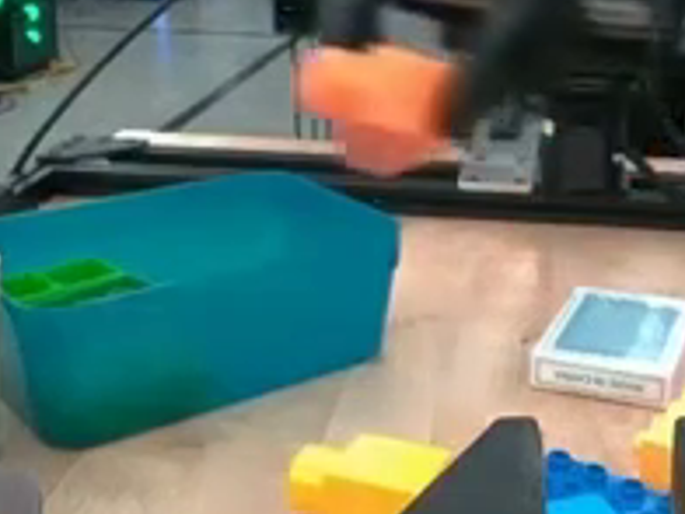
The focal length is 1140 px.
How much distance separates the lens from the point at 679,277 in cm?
65.1

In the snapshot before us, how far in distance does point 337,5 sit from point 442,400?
0.183 metres

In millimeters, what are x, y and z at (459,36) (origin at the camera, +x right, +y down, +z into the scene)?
(51, -94, 481)

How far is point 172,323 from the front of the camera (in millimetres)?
483

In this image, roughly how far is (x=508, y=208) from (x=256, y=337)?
0.973 feet

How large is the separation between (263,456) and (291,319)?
0.067 metres

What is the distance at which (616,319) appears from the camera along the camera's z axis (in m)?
0.558

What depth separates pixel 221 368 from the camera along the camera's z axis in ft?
1.663

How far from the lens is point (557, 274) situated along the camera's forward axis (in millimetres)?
661

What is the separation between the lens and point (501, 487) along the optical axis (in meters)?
0.087

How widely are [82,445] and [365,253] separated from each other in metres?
0.148

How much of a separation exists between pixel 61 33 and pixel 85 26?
16.2 centimetres

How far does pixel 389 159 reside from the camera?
0.448 m

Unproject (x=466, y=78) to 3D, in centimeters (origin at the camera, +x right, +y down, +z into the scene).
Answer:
(4.8, -6.7, 42.7)

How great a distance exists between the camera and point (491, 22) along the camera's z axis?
434mm

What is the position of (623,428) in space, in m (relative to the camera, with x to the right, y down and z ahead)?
(0.124, 0.075, 0.486)

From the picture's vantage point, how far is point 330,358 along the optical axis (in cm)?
54.0
